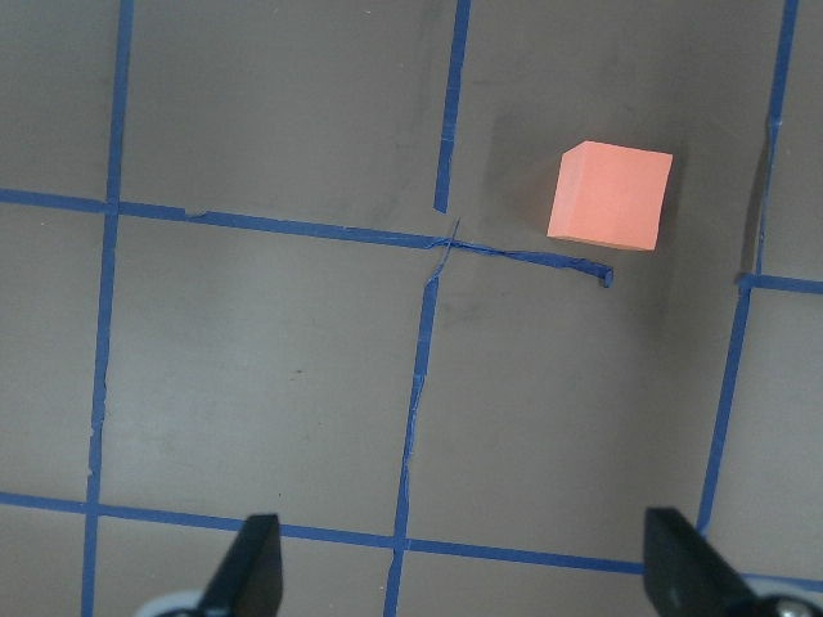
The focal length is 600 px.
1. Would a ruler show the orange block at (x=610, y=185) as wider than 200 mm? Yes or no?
no
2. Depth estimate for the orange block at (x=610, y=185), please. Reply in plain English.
Its depth is about 387 mm.
